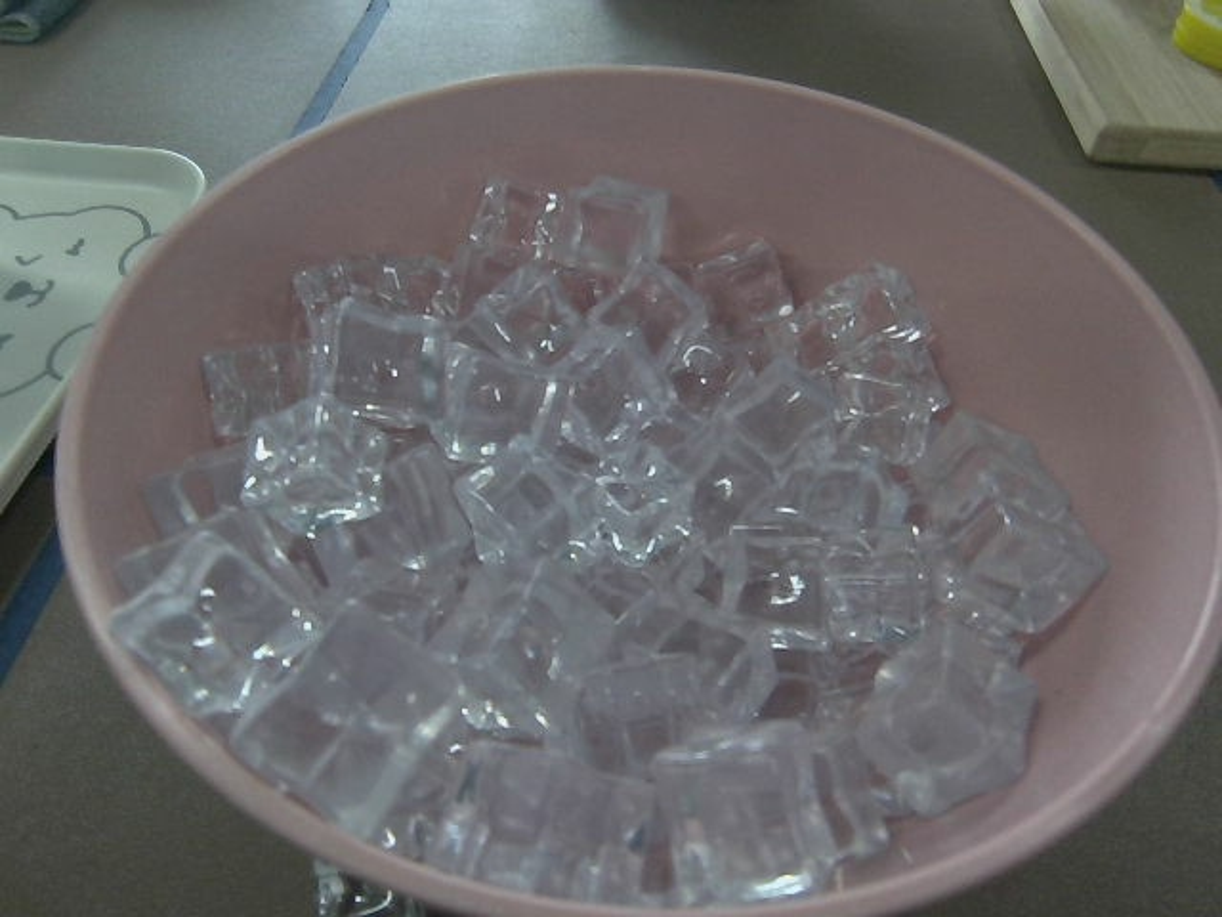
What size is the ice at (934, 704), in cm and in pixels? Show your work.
Real size ≈ 3.0 cm
Edge pixels: (895, 657), (1003, 786)
Size in the image = √((1003 − 895)² + (786 − 657)²) = 168 px
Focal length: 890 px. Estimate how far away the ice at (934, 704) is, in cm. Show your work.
Depth = focal length × real size ÷ size in the image = 890 × 3.0 ÷ 168 = 15.9 cm
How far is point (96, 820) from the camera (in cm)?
19.6
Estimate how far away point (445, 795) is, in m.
0.12
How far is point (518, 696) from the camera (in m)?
0.14
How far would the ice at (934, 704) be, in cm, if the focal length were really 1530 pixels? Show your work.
Depth = focal length × real size ÷ size in the image = 1530 × 3.0 ÷ 168 = 27.3 cm
